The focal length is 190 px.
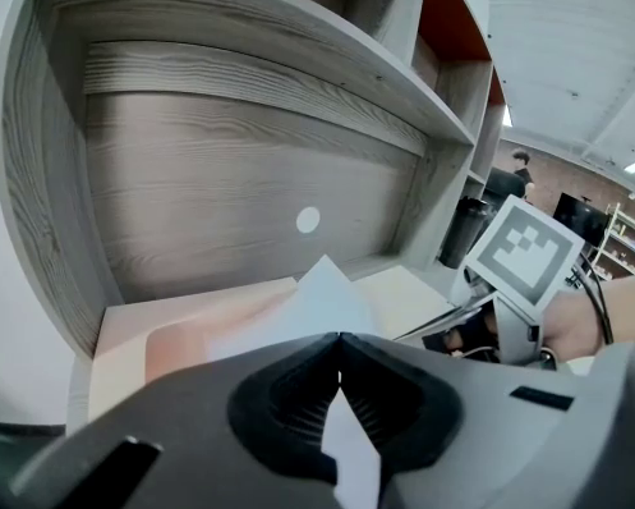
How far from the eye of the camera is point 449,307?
0.335 meters

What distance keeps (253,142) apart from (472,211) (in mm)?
546

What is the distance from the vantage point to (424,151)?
39.3 cm

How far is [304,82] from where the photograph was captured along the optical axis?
0.193 meters

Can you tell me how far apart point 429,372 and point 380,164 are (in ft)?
1.266

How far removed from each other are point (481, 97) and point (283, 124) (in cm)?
43.1

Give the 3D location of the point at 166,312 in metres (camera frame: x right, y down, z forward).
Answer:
(-0.163, 0.064, 0.181)

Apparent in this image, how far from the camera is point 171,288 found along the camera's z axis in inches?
10.02

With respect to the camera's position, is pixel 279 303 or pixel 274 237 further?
pixel 274 237

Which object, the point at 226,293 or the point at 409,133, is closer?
the point at 226,293

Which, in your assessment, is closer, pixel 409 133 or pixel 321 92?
pixel 321 92

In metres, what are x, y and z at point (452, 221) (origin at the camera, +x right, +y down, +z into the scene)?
(0.395, -0.092, 0.477)

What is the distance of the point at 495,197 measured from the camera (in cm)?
82.4

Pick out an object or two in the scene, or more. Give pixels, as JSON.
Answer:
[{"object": "paper", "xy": [316, 298]}]

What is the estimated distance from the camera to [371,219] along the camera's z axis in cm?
42.9

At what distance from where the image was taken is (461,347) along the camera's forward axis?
11.6 cm

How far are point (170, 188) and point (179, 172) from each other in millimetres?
23

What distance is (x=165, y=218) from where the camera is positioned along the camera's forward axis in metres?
0.210
